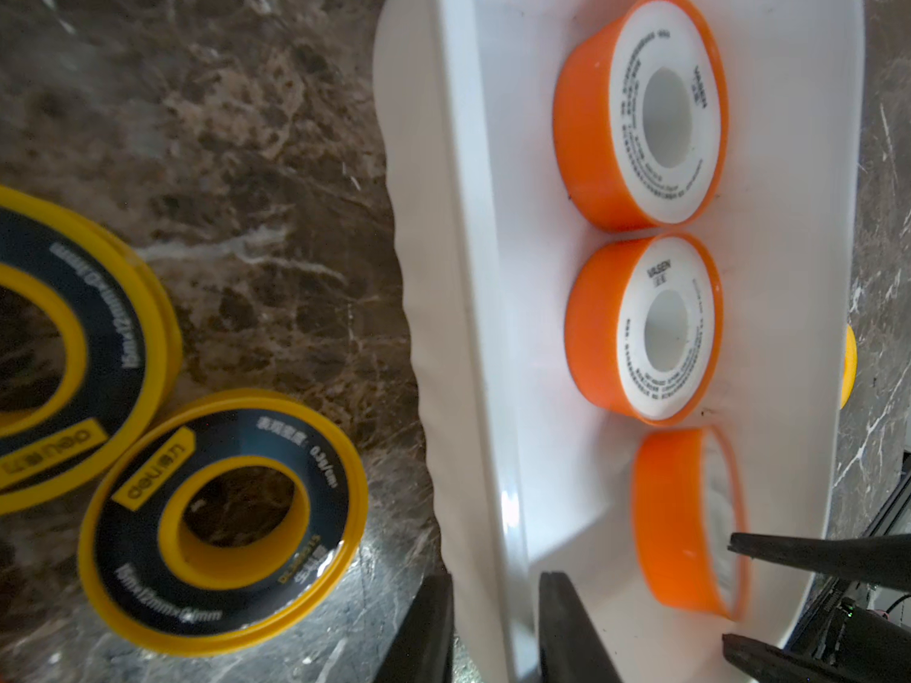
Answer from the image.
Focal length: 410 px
Q: To reach the yellow dark-centred spool located at (190, 598) starting at the white-and-orange spool located at (641, 99), which would be the wrong way to move in the image, right or left?
A: right
Q: If the image were displayed upside down on a monitor, which of the yellow dark-centred spool located at (190, 598) or the white-and-orange spool located at (641, 99) would a viewer see further down the screen?
A: the white-and-orange spool
Q: If the arm is centered on the white-and-orange spool located at (641, 99) and needs to be centered on the yellow dark-centred spool located at (190, 598), does it move left or right in the camera view?
A: left
